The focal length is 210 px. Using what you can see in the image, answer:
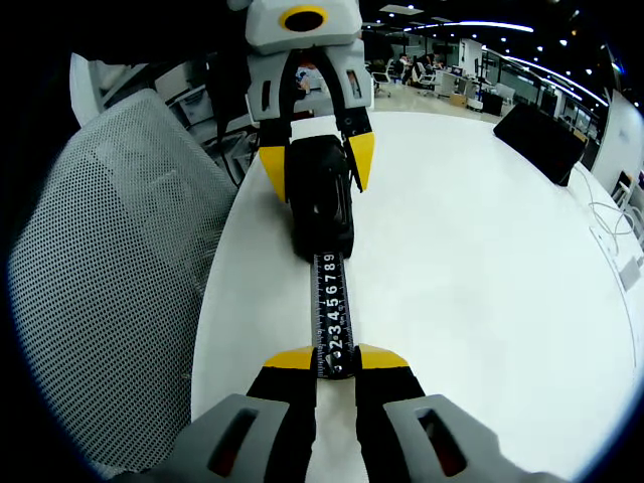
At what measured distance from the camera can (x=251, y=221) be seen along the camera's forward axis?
22.3 centimetres

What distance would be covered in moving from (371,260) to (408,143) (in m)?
0.249

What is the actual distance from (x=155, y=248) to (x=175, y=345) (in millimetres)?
92

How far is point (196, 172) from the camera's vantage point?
0.713ft

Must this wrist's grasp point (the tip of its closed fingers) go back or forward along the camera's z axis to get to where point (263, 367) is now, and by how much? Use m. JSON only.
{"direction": "back", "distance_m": 0.048}

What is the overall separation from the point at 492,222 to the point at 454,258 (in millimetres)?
81

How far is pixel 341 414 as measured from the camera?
10.3cm

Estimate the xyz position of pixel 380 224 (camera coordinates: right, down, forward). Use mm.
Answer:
(48, -22, 198)

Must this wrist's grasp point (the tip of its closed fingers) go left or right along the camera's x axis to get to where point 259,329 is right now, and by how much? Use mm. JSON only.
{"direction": "left", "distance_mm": 57}

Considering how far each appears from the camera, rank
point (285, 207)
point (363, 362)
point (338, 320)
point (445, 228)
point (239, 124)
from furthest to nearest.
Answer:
point (239, 124), point (285, 207), point (445, 228), point (338, 320), point (363, 362)

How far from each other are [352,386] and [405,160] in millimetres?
280

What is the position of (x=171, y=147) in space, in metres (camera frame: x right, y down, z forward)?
(-0.187, -0.119, 0.181)

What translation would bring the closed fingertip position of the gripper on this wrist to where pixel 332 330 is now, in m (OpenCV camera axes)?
(-0.002, -0.009, 0.005)

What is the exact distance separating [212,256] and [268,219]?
0.077 metres

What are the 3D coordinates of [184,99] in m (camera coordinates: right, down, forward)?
(-0.881, -0.902, 0.832)

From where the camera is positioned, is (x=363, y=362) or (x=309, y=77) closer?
(x=363, y=362)

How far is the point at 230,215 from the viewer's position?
23.6cm

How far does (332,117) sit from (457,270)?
1.431 feet

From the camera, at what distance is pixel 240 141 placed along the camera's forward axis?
1274 millimetres

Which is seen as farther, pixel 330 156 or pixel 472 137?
pixel 472 137

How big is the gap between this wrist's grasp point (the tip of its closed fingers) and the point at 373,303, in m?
0.043

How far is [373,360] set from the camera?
0.085 meters

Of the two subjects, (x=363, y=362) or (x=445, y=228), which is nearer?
(x=363, y=362)

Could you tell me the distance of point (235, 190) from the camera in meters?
0.275

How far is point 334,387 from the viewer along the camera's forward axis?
0.115m

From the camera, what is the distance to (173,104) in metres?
0.835

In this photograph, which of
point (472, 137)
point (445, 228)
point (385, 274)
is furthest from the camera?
point (472, 137)
